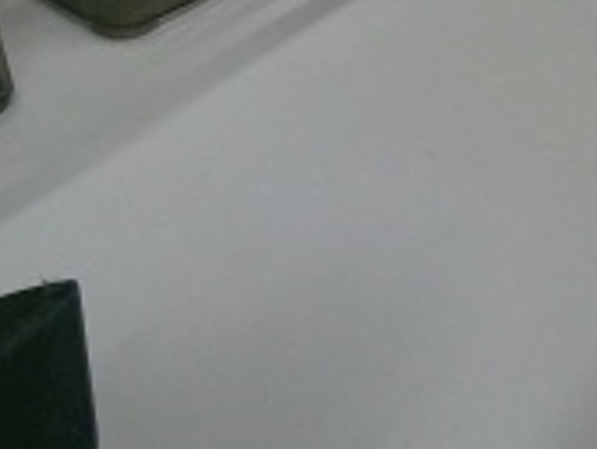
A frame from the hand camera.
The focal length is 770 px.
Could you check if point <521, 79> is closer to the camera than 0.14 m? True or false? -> false
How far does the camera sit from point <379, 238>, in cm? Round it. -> 18 cm
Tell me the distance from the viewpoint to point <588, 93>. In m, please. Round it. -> 0.22 m
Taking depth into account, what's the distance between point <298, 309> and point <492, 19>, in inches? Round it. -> 5 in
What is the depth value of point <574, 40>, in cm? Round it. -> 24 cm
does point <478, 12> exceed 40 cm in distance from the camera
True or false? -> false
